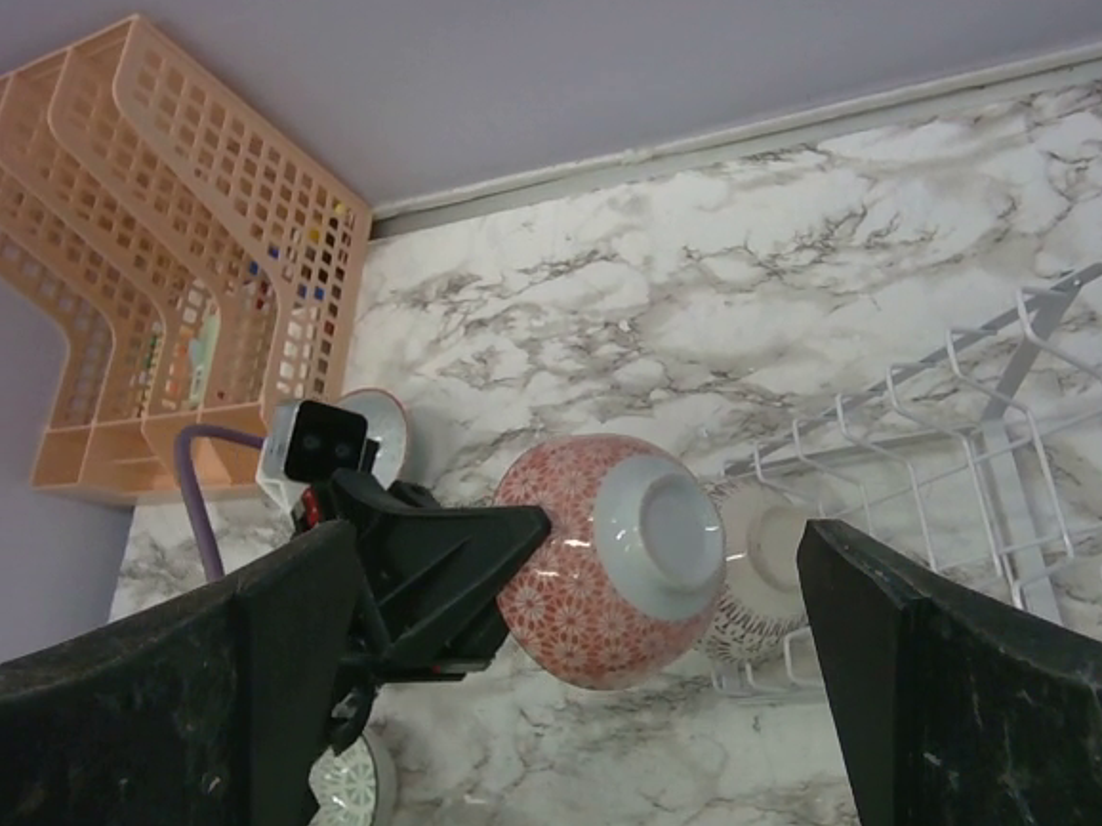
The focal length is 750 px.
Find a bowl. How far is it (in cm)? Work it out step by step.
Location: (614, 598)
Edges: (605, 435), (615, 686)
Span in pixels = sqrt((615 - 605)^2 + (686 - 435)^2) = 251 px
Real span ≈ 10.4 cm
Distance from the camera = focal length * real span / span in pixels = 750 * 10.4 / 251 = 31.1 cm
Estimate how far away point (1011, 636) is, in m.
0.085
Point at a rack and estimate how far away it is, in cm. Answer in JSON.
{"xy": [1030, 460], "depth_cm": 47.8}
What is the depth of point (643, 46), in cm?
58.4
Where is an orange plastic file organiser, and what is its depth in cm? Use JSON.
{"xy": [147, 184], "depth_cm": 65.8}
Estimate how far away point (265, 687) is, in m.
0.108
